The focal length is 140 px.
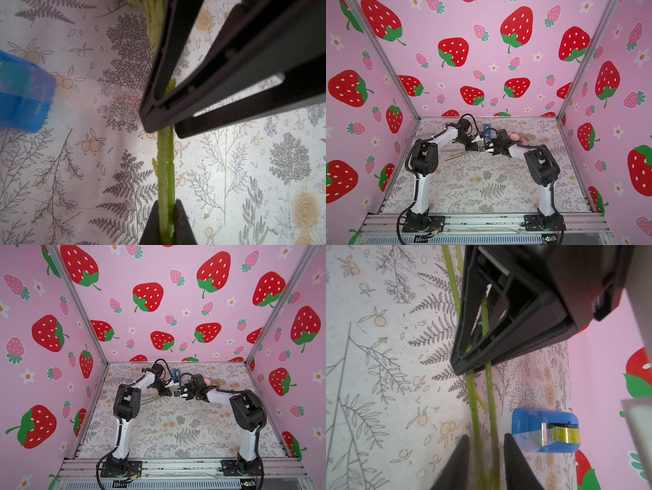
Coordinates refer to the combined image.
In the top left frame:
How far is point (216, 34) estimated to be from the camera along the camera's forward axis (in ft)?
0.530

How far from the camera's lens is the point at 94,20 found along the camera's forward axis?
14.2cm

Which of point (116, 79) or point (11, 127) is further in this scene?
point (116, 79)

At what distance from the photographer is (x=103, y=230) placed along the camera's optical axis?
0.118 m

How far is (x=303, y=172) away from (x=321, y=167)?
0.100 feet

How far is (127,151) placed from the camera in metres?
0.130

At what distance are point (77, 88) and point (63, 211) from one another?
0.329 ft

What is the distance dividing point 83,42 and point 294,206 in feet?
0.925

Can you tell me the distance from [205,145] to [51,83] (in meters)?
0.151

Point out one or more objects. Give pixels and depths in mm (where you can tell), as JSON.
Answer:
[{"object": "blue dispenser", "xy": [14, 93], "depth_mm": 99}, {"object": "stems", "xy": [165, 170]}]

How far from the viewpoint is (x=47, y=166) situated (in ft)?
0.391

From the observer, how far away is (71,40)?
0.136m

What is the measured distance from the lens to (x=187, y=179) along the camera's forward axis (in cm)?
13.4

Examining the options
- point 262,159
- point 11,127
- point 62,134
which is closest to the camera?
point 11,127

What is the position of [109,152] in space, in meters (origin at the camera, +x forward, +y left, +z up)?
(0.127, 0.048, -0.027)

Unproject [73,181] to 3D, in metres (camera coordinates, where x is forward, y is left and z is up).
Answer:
(0.120, 0.077, -0.047)

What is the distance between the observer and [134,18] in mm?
149
